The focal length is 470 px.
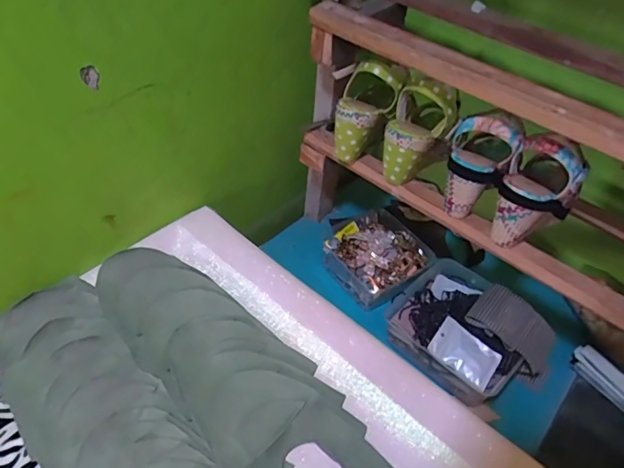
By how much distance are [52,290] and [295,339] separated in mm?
330

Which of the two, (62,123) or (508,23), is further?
(508,23)

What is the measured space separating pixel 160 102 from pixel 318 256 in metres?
0.391

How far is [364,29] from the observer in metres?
0.603

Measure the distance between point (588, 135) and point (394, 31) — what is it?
254mm

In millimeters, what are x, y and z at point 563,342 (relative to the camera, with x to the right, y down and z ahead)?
(446, 193, 835)

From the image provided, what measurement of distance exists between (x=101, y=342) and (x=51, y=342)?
58 millimetres

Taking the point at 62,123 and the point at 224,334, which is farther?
the point at 224,334

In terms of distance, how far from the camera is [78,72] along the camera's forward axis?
20.03 inches

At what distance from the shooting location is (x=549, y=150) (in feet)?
1.769

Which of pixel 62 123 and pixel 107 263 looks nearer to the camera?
pixel 62 123

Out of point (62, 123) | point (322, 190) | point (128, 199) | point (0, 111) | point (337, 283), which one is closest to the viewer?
point (0, 111)

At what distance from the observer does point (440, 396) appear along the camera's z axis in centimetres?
57.3

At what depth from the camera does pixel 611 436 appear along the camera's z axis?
771mm

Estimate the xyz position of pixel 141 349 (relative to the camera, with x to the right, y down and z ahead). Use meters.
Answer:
(-0.211, 0.143, 0.582)

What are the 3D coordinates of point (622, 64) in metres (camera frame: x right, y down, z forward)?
(0.387, -0.212, 0.588)

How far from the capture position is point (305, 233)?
3.050 feet

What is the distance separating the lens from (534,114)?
50.8 centimetres

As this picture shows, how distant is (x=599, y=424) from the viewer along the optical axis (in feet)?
2.551

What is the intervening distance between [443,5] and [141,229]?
0.551 m

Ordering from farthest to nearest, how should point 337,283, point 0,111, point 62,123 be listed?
point 337,283 > point 62,123 > point 0,111

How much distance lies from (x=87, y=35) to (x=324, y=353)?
0.461 m

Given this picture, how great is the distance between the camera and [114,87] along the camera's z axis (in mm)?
549
